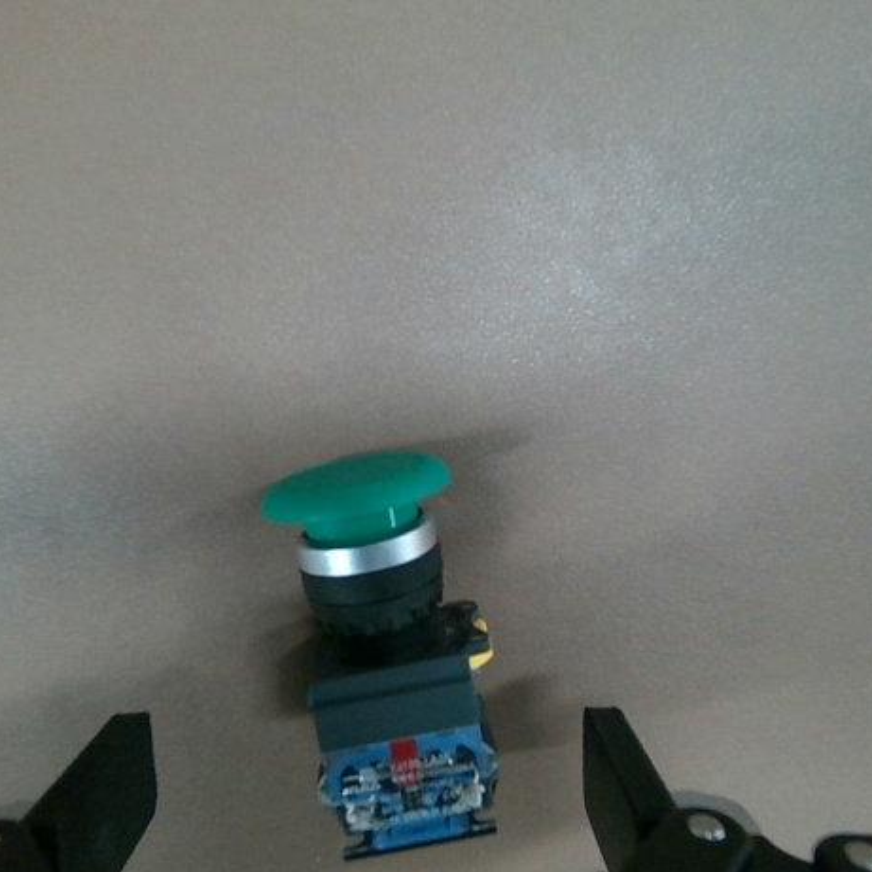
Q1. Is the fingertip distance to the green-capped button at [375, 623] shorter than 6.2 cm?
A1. yes

